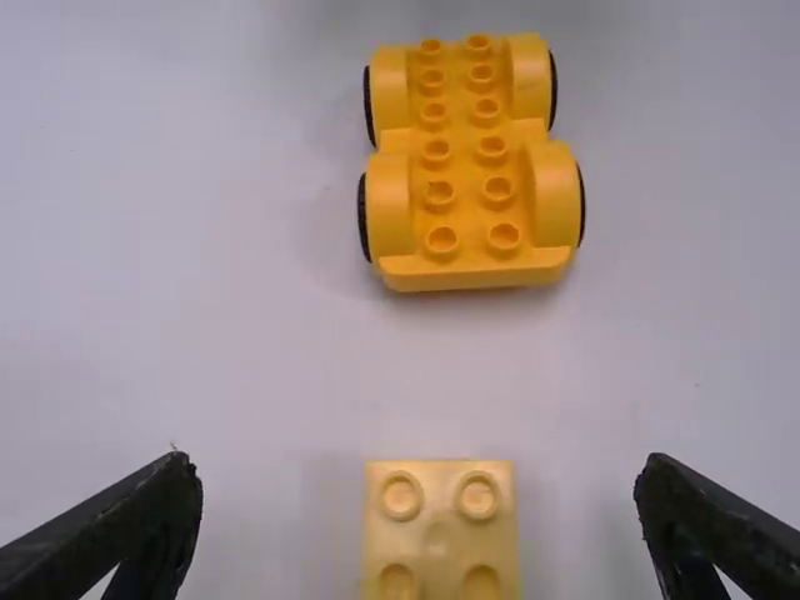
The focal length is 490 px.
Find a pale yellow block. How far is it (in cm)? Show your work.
Pixel: (438, 531)
Opposite edges: (364, 529), (518, 529)
Apparent span = 518 - 364 = 154 px
Actual span ~ 3.1 cm
Depth = focal length * actual span / apparent span = 490 * 3.1 / 154 = 9.9 cm
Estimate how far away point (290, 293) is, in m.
0.150
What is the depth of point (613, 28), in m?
0.197
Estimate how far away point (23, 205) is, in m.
0.176
